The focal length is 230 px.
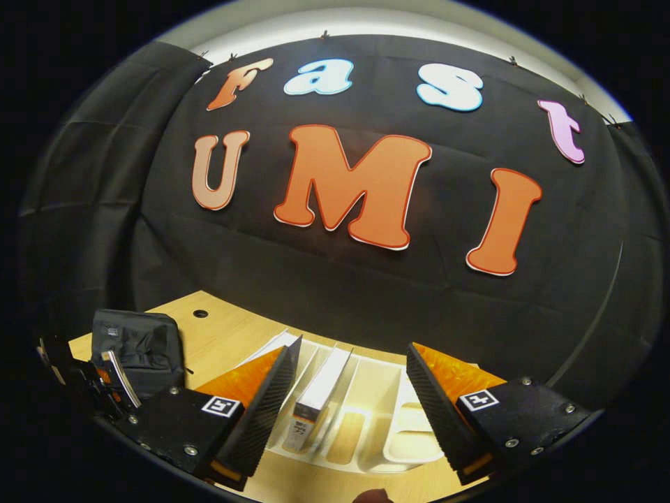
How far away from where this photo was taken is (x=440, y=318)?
1.804ft

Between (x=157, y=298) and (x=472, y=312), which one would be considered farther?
(x=157, y=298)

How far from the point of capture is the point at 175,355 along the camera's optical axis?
379mm

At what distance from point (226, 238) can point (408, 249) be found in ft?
1.864

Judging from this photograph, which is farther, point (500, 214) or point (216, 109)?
point (216, 109)

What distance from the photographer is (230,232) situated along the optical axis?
67.7 cm

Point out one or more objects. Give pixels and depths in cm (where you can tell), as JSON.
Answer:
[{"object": "bag", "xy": [137, 346]}, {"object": "shelf", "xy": [374, 412], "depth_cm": 34.1}]

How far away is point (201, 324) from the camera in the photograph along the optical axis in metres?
0.595

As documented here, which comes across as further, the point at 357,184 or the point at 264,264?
the point at 264,264

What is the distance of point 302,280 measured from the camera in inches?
25.31

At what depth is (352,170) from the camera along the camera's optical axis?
507 mm

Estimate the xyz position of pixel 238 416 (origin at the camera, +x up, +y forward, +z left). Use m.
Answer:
(-0.076, 0.061, 0.040)

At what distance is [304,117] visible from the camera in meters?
0.523

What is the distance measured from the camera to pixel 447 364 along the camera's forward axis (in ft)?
0.339

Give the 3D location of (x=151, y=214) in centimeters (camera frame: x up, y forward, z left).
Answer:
(21.0, 80.6, 89.1)

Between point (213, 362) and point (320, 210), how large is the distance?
520 mm

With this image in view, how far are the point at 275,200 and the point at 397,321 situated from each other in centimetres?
51.3

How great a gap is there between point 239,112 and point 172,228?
0.597m
